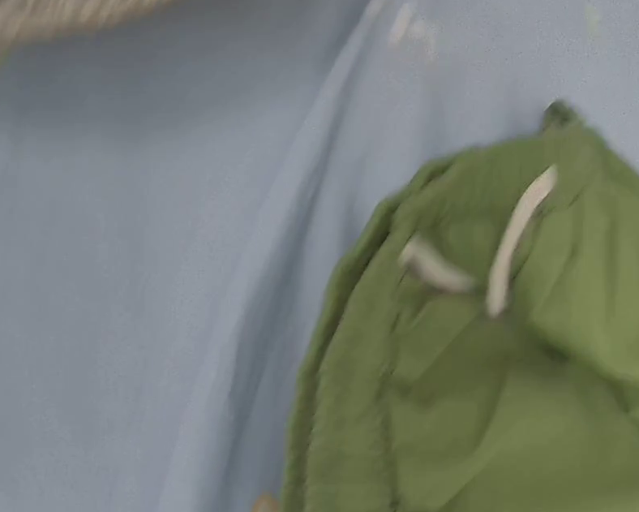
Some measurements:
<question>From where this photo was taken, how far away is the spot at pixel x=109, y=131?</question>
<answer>The spot at pixel x=109, y=131 sits about 15.7 centimeters away.</answer>
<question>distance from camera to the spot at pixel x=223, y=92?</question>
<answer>Depth: 17.3 centimeters.</answer>
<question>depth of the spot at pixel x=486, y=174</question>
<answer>It's roughly 17.7 centimeters from the lens.</answer>
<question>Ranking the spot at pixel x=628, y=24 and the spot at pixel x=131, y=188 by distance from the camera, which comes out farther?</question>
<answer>The spot at pixel x=628, y=24 is further.</answer>
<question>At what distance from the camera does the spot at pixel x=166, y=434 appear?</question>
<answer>Approximately 14.1 centimeters.</answer>
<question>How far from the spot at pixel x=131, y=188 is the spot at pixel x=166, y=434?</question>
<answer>Around 8.5 centimeters.</answer>
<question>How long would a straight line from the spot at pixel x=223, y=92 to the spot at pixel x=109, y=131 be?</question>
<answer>It comes to 4.5 centimeters.</answer>
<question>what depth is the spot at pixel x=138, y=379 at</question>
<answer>It's roughly 14.3 centimeters from the lens.</answer>
